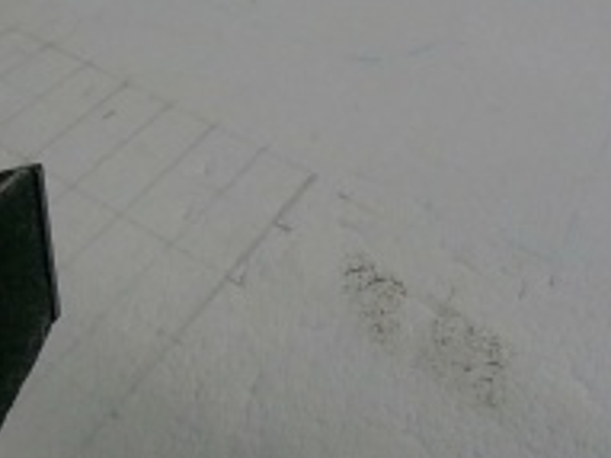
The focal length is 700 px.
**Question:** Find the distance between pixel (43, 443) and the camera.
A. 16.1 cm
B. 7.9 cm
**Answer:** A

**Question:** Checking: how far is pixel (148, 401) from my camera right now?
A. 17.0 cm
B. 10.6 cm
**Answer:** A

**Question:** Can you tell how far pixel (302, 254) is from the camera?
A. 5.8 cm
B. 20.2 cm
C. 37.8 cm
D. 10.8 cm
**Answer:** B

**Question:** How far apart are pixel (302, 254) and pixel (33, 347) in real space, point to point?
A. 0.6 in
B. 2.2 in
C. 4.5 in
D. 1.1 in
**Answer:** C

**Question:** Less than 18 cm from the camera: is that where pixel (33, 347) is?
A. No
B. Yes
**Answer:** B

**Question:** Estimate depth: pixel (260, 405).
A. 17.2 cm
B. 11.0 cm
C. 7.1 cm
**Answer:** A

